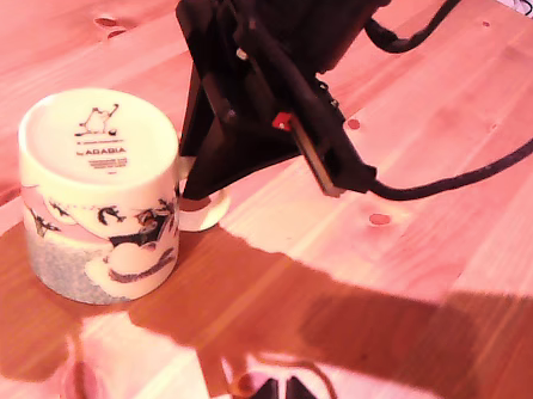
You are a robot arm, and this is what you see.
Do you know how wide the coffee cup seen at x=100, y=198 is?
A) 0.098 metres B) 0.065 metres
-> A
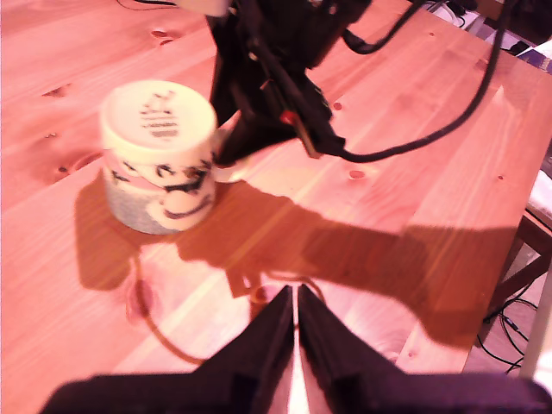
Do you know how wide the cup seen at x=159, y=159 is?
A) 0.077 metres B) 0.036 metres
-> A
